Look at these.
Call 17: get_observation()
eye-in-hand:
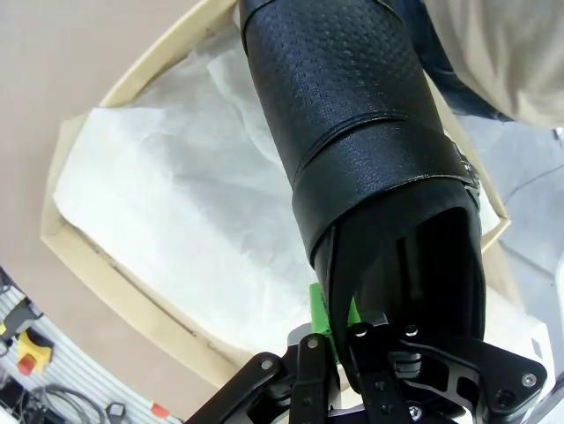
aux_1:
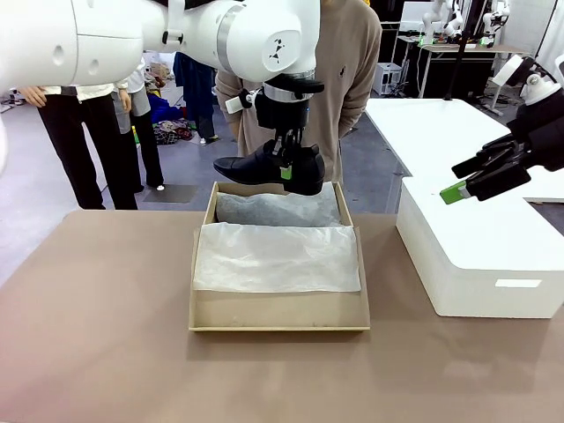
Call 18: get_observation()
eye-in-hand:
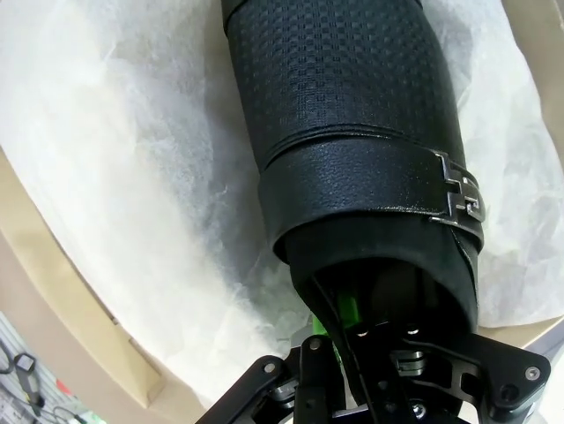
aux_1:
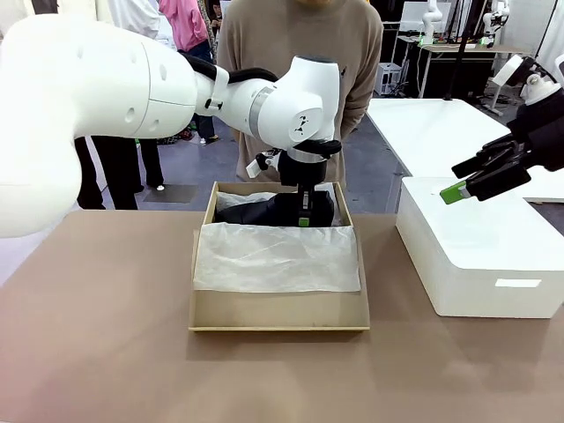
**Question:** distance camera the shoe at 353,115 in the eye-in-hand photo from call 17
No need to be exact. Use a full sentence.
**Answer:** The distance between the lens and the shoe at 353,115 in the eye-in-hand photo from call 17 is 0.11 m.

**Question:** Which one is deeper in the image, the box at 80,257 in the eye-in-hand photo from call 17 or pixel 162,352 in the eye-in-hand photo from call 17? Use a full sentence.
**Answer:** Comparing the box at 80,257 in the eye-in-hand photo from call 17 and pixel 162,352 in the eye-in-hand photo from call 17, the more distant object is pixel 162,352 in the eye-in-hand photo from call 17.

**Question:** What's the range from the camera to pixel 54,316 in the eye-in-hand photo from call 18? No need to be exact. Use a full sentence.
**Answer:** The distance between the lens and pixel 54,316 in the eye-in-hand photo from call 18 is 0.28 m.

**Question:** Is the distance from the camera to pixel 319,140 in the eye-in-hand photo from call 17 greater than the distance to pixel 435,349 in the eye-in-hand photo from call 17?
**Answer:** Yes.

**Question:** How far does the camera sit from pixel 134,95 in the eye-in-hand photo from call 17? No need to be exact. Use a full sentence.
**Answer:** The distance between the lens and pixel 134,95 in the eye-in-hand photo from call 17 is 0.23 m.

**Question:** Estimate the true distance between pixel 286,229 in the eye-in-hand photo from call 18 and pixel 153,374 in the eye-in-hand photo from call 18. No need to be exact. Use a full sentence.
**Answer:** Taking depth into account, pixel 286,229 in the eye-in-hand photo from call 18 and pixel 153,374 in the eye-in-hand photo from call 18 are 0.31 m apart.

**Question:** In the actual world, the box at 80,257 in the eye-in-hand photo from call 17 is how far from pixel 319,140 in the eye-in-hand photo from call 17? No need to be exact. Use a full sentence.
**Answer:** In the real scene, the box at 80,257 in the eye-in-hand photo from call 17 and pixel 319,140 in the eye-in-hand photo from call 17 are separated by 0.35 m, point to point.

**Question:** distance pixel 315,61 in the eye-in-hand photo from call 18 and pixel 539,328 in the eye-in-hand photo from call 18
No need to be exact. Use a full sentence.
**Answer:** Going straight from pixel 315,61 in the eye-in-hand photo from call 18 to pixel 539,328 in the eye-in-hand photo from call 18 covers 0.23 m.

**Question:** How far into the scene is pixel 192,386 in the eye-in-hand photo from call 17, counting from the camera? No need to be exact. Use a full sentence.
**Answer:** The estimated depth of pixel 192,386 in the eye-in-hand photo from call 17 from the camera is 0.45 m.

